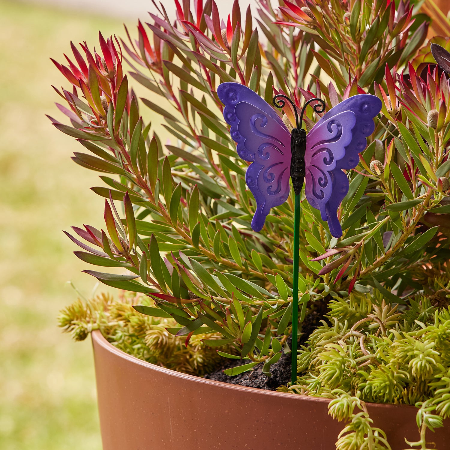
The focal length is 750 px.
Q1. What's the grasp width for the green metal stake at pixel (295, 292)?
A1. 0.3 cm.

